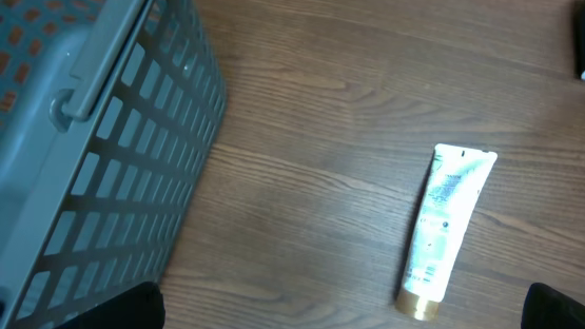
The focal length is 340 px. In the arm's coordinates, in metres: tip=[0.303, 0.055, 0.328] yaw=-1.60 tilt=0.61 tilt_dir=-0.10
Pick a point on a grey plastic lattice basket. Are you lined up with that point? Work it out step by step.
Grey plastic lattice basket: pixel (113, 83)
Spot straight below the gripper: (325, 250)
Gap right in the picture ~ -0.123 m
Gap up in the picture ~ 0.101 m
Picture right, in the arm's axes = (cos(yaw), sin(yaw)) = (cos(-1.60), sin(-1.60)) = (-0.029, -1.000)
Picture up, in the arm's axes = (-sin(yaw), cos(yaw)) = (1.000, -0.029)
Move = gap right * picture right + gap up * picture up = -0.123 * (-0.029, -1.000) + 0.101 * (1.000, -0.029) = (0.105, 0.120) m
Target = tip + move = (0.303, 0.055) + (0.105, 0.120) = (0.408, 0.175) m
Length of the move = sqrt(0.105**2 + 0.120**2) = 0.159 m
Lined up (within 0.02 m)? 0.159 >= 0.02, so no
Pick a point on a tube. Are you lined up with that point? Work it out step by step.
Tube: pixel (462, 165)
Spot straight below the gripper: (325, 250)
Gap right in the picture ~ 0.168 m
Gap up in the picture ~ 0.106 m
Picture right, in the arm's axes = (cos(yaw), sin(yaw)) = (cos(-1.60), sin(-1.60)) = (-0.029, -1.000)
Picture up, in the arm's axes = (-sin(yaw), cos(yaw)) = (1.000, -0.029)
Move = gap right * picture right + gap up * picture up = 0.168 * (-0.029, -1.000) + 0.106 * (1.000, -0.029) = (0.101, -0.171) m
Target = tip + move = (0.303, 0.055) + (0.101, -0.171) = (0.404, -0.116) m
Length of the move = sqrt(0.101**2 + (-0.171)**2) = 0.199 m
Lined up (within 0.02 m)? 0.199 >= 0.02, so no
